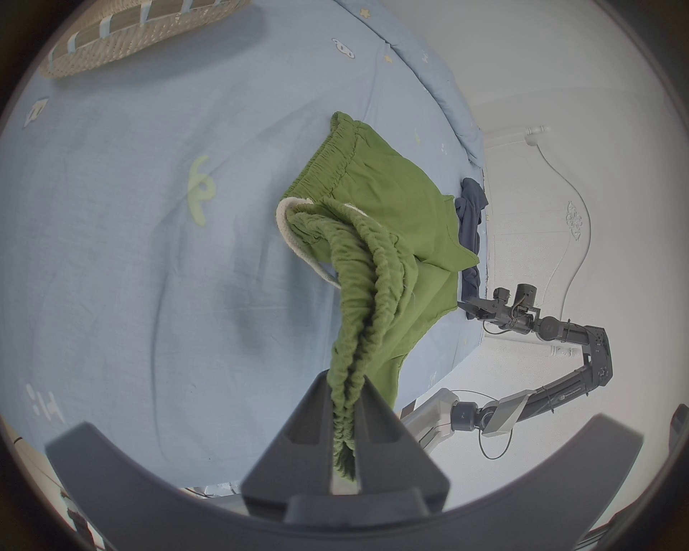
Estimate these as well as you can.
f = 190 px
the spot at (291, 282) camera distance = 160 mm.
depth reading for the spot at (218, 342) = 119 mm.
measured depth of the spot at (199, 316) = 111 mm.
